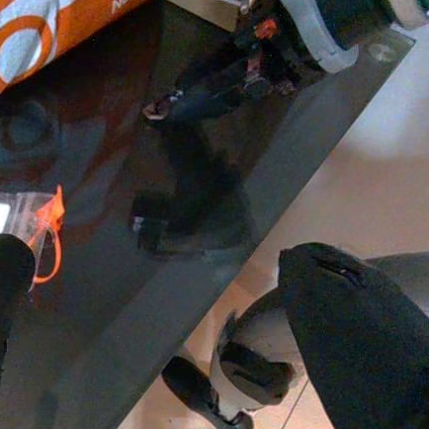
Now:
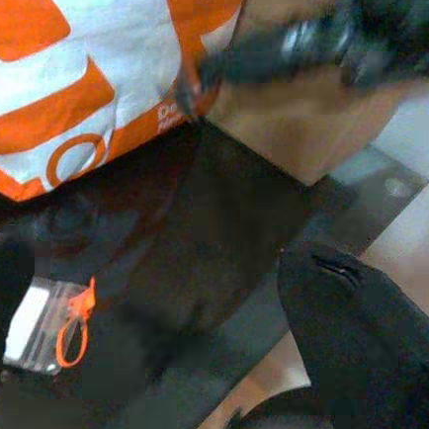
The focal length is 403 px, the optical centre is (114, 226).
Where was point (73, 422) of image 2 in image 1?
[59, 341]
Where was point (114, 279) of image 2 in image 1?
[83, 183]
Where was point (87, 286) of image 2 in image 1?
[53, 193]
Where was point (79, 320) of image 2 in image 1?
[48, 231]
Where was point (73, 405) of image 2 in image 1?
[56, 323]
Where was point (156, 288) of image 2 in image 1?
[133, 186]
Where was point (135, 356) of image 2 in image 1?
[119, 261]
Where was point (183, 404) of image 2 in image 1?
[179, 304]
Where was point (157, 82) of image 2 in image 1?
out of view
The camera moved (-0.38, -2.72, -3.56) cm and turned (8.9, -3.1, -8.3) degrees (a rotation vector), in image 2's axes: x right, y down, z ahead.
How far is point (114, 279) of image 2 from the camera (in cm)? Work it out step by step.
In image 1: (83, 183)
Lens distortion: small
Corrected for the turn = (83, 183) rotated by (-8.9, 3.1, 8.3) degrees = (107, 243)
Shift in y = 243 − 279 = -36 px
Pixels from centre = 243 − 226 = 17 px
Depth = (focal length × move down − pixels from centre × move ahead) ÷ shift = (403 × (-2.72) − 17 × (-3.56)) ÷ (-36) = (-1096.16 − (-60.52)) ÷ (-36) = -1035.64 ÷ (-36) = 28.8 cm
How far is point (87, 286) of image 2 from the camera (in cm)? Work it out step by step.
In image 1: (53, 193)
Lens distortion: small
Corrected for the turn = (53, 193) rotated by (-8.9, 3.1, 8.3) degrees = (76, 249)
Shift in y = 249 − 286 = -37 px
Pixels from centre = 249 − 226 = 23 px
Depth = (focal length × move down − pixels from centre × move ahead) ÷ shift = (403 × (-2.72) − 23 × (-3.56)) ÷ (-37) = (-1096.16 − (-81.88)) ÷ (-37) = -1014.28 ÷ (-37) = 27.4 cm
